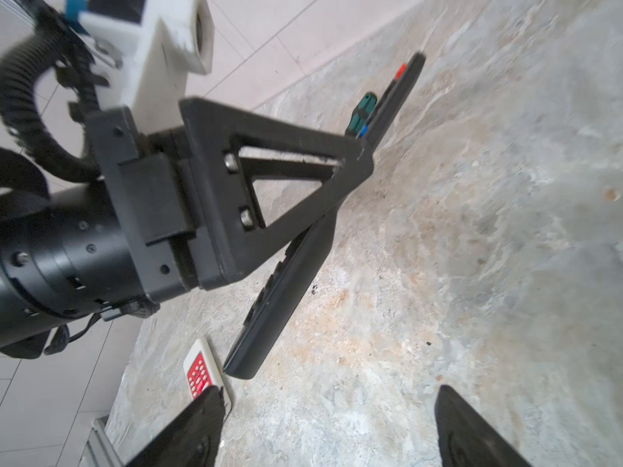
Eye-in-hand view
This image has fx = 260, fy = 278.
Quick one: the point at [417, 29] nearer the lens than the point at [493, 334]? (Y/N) N
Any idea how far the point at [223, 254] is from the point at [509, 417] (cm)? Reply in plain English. ~20.6 cm
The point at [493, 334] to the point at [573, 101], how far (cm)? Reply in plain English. About 18.6 cm, straight-line.
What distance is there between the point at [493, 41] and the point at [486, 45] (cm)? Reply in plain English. That's roughly 0.6 cm.
